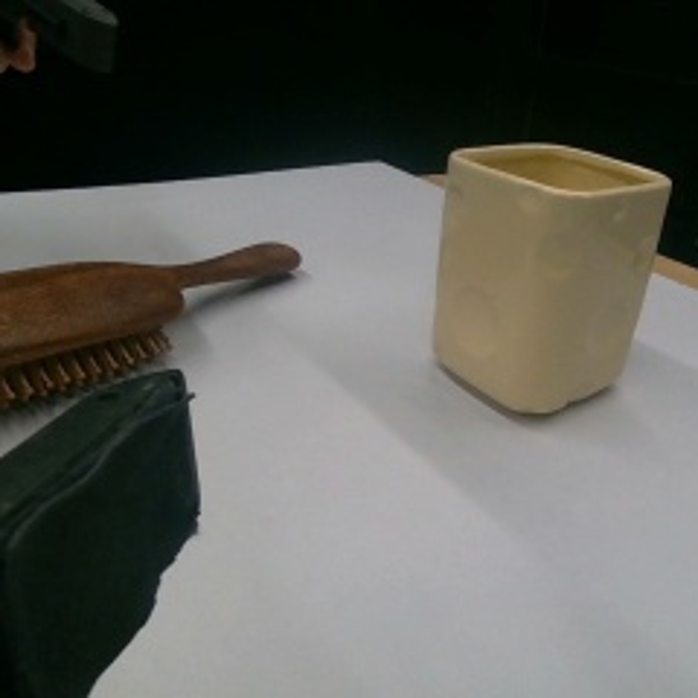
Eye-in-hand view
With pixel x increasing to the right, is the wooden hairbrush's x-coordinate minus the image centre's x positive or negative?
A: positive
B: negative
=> B
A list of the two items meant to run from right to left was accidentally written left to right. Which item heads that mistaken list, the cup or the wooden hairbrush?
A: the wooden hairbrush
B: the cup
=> A
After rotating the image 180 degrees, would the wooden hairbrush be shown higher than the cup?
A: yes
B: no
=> A
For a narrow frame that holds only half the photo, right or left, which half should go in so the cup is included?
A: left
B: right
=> B
